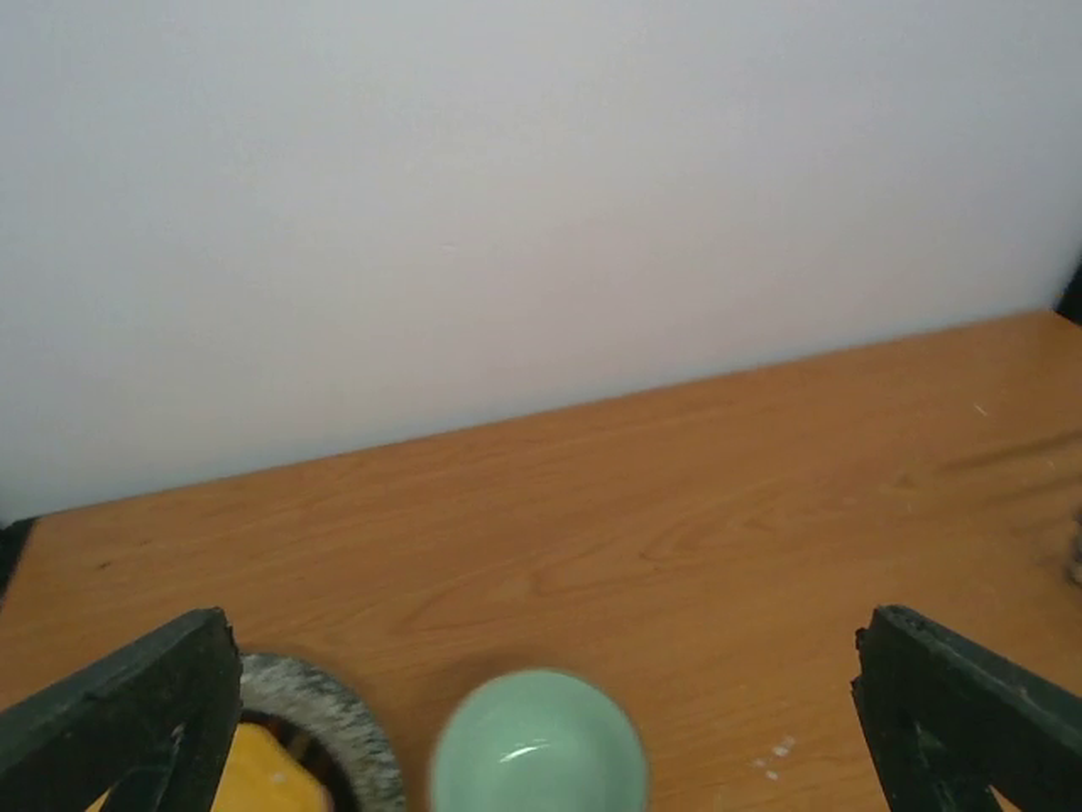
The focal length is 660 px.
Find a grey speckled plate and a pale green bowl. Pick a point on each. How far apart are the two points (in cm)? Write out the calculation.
Grey speckled plate: at (288, 689), depth ≈ 44.5 cm
Pale green bowl: at (535, 743), depth ≈ 40.1 cm
Difference across the image ≈ 16.8 cm
Depth difference = 44.5 - 40.1 = 4.4 cm
Straight-line distance = √(difference across the image² + depth difference²) = √(16.8² + 4.4²) = 17.4 cm
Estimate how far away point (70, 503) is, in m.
0.62
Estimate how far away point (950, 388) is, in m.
0.68
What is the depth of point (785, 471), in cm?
59.8
